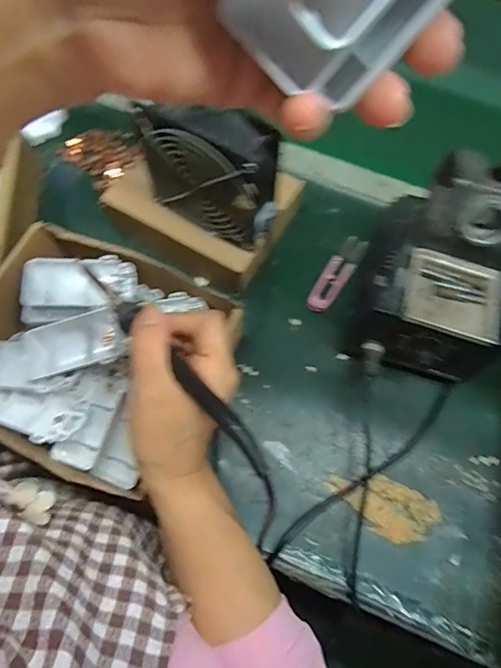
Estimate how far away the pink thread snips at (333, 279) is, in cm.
47.9
